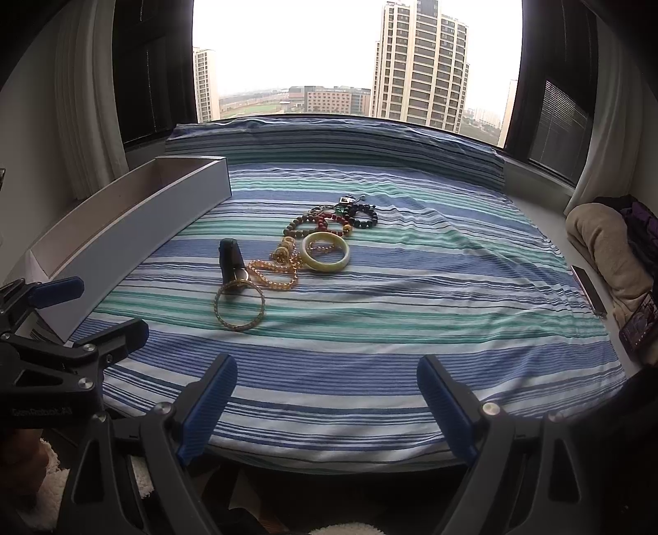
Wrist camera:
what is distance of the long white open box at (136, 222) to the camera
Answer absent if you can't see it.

around 33.5 centimeters

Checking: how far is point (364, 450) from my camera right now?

around 19.8 centimeters

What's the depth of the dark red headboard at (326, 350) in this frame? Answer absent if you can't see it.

absent

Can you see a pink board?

no

